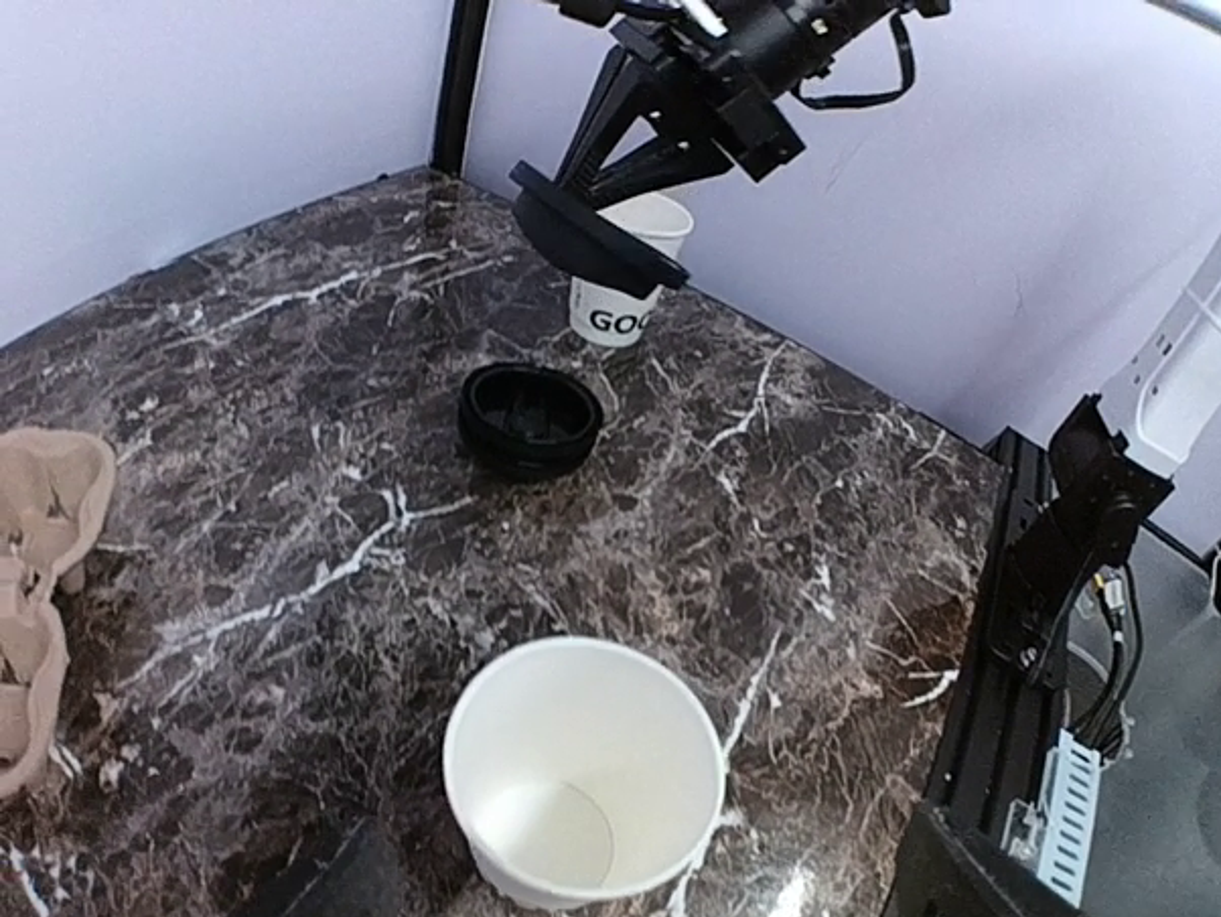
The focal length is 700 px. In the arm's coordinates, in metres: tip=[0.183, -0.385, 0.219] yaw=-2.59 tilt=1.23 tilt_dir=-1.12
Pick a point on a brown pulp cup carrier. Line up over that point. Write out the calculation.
Brown pulp cup carrier: pixel (55, 471)
Going straight down, the gripper lands: below the picture
Gap right in the picture ≈ -0.296 m
Gap up in the picture ≈ 0.197 m
Picture right, in the arm's axes = (cos(yaw), sin(yaw)) = (cos(-2.59), sin(-2.59)) = (-0.852, -0.524)
Picture up, in the arm's axes = (-sin(yaw), cos(yaw)) = (0.524, -0.852)
Move = gap right × picture right + gap up × picture up = -0.296 × (-0.852, -0.524) + 0.197 × (0.524, -0.852) = (0.355, -0.013) m
Target = tip + move = (0.183, -0.385) + (0.355, -0.013) = (0.538, -0.398) m
Length of the move = √(0.355² + (-0.013)²) = 0.355 m
Lined up already (within 0.02 m)? 0.355 ≥ 0.02, so no
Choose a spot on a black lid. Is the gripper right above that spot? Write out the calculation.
Black lid: pixel (530, 420)
Going straight down, the gripper lands: below the picture
Gap right in the picture ≈ -0.022 m
Gap up in the picture ≈ 0.314 m
Picture right, in the arm's axes = (cos(yaw), sin(yaw)) = (cos(-2.59), sin(-2.59)) = (-0.852, -0.524)
Picture up, in the arm's axes = (-sin(yaw), cos(yaw)) = (0.524, -0.852)
Move = gap right × picture right + gap up × picture up = -0.022 × (-0.852, -0.524) + 0.314 × (0.524, -0.852) = (0.183, -0.256) m
Target = tip + move = (0.183, -0.385) + (0.183, -0.256) = (0.366, -0.641) m
Length of the move = √(0.183² + (-0.256)²) = 0.315 m
Lined up (within 0.02 m)? 0.315 ≥ 0.02, so no
